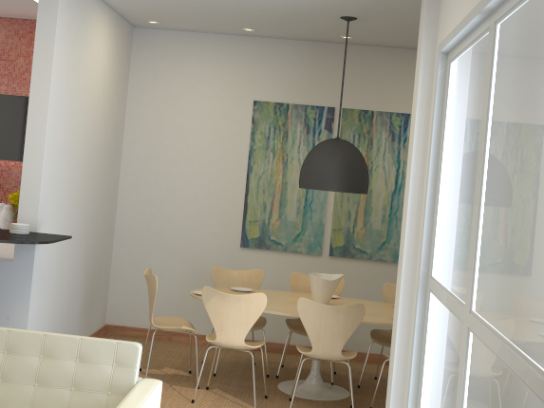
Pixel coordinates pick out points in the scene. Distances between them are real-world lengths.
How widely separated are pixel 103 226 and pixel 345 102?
8.90ft

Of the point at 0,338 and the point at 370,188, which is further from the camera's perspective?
the point at 370,188

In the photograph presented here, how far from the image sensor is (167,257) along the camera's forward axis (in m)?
8.65

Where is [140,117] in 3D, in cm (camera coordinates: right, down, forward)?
(-135, -90, 861)

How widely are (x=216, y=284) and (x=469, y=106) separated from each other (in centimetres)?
396

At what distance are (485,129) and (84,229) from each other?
179 inches

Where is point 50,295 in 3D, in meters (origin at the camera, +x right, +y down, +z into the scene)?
(-1.76, 0.73, 6.69)

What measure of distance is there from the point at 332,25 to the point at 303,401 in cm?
330

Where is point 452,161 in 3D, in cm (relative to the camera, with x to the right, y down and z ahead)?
(102, -24, 478)

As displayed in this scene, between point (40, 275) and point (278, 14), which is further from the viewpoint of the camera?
point (278, 14)

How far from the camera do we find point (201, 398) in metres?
6.67

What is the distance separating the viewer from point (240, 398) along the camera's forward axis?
6782mm

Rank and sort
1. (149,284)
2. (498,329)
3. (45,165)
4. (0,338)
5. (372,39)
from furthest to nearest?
(372,39) > (149,284) > (45,165) > (0,338) > (498,329)

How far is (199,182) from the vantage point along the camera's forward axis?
8606 mm

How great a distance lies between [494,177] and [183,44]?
549 cm

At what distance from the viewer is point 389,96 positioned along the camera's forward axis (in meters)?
8.48

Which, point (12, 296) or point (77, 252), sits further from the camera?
point (77, 252)

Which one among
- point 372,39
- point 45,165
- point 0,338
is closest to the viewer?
point 0,338

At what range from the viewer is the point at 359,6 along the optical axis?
21.8 ft

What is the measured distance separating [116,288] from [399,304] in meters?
4.06

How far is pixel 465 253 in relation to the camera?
4.15 meters

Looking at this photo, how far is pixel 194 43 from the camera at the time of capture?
8562 millimetres

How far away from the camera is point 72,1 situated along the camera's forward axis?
6.44 meters
